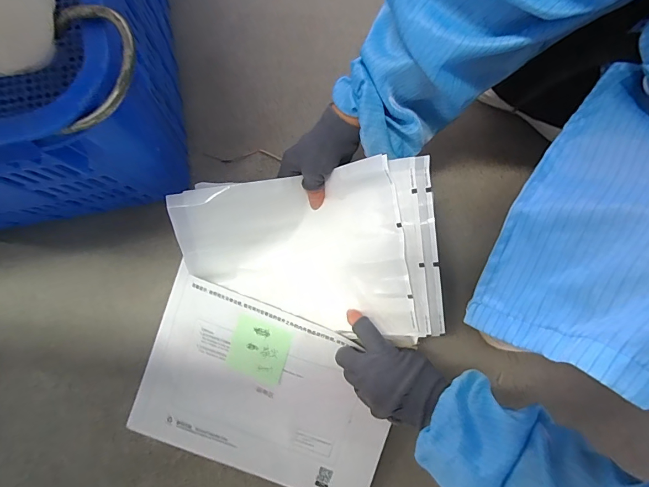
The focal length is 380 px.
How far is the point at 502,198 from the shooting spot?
0.567 m

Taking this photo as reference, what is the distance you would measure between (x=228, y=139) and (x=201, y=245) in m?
0.187

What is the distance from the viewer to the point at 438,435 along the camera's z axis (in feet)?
1.062

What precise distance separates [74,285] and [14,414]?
7.15 inches

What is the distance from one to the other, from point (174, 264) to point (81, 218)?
0.489 ft

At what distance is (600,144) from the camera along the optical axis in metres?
0.240

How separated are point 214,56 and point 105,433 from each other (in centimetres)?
56.8

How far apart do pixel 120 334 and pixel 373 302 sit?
0.358 m

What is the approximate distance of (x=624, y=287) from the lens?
190mm

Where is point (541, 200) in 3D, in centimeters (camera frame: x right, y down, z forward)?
(13.9, -2.8, 24.1)

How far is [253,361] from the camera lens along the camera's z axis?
480 mm

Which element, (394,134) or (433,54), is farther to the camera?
(394,134)

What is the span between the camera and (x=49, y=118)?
26.0cm

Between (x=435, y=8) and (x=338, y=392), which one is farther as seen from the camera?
(x=338, y=392)

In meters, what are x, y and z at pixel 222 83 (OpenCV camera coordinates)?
(-0.159, -0.251, 0.588)

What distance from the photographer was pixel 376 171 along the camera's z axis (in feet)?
1.328

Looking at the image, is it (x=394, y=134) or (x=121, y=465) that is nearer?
(x=394, y=134)

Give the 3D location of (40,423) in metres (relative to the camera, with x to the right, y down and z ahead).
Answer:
(-0.376, 0.238, 0.496)

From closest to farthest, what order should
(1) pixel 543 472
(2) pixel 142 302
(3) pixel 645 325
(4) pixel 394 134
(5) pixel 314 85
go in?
(3) pixel 645 325 < (1) pixel 543 472 < (4) pixel 394 134 < (2) pixel 142 302 < (5) pixel 314 85

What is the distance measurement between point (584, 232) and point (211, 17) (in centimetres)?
61.8

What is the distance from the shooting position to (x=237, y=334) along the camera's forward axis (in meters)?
0.482

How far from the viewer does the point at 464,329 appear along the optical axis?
1.752 feet

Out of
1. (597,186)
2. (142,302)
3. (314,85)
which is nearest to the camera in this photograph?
(597,186)
